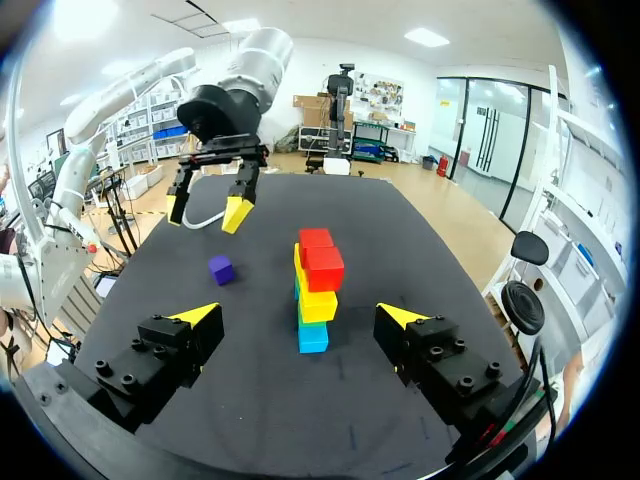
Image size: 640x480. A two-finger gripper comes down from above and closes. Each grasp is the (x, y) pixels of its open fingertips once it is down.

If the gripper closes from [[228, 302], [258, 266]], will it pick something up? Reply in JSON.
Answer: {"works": false, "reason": "misses"}

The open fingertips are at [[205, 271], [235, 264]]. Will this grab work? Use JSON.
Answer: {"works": true}

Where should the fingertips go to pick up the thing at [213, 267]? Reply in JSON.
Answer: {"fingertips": [[206, 279], [236, 267]]}

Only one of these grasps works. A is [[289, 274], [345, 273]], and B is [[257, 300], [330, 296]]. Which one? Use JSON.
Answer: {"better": "A", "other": "finger_hits_object"}

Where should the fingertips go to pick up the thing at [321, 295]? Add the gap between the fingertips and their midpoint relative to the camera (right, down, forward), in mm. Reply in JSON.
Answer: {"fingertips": [[284, 273], [346, 266]], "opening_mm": 67, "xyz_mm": [10, 38, 218]}

